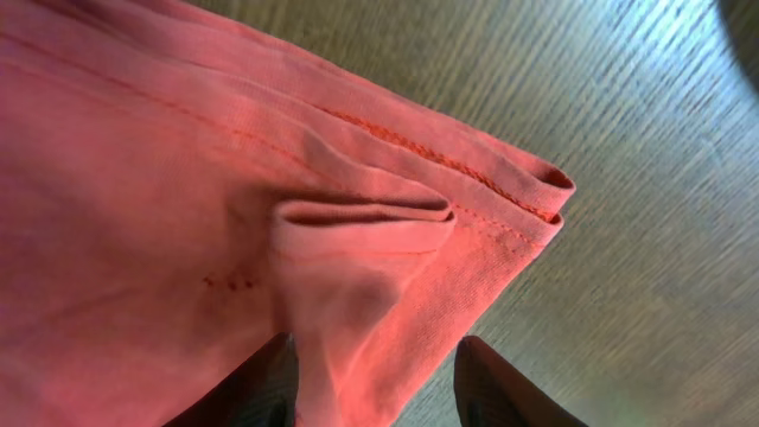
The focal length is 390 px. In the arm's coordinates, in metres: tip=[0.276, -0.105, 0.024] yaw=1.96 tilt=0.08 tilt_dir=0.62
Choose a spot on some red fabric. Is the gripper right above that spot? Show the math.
Red fabric: at (246, 201)
Where the gripper would land: (374, 276)
Offset right in the image ≈ -0.036 m
Offset up in the image ≈ 0.026 m
Image right, in the arm's axes = (cos(yaw), sin(yaw)) = (cos(1.96), sin(1.96)) = (-0.379, 0.925)
Image up, in the arm's axes = (-sin(yaw), cos(yaw)) = (-0.925, -0.379)
Move = offset right × image right + offset up × image up = -0.036 × (-0.379, 0.925) + 0.026 × (-0.925, -0.379) = (-0.010, -0.043) m
Goal = tip + move = (0.276, -0.105) + (-0.010, -0.043) = (0.266, -0.148) m
Distance to move = √((-0.010)² + (-0.043)²) = 0.044 m
Lined up (within 0.02 m)? 0.044 ≥ 0.02, so no
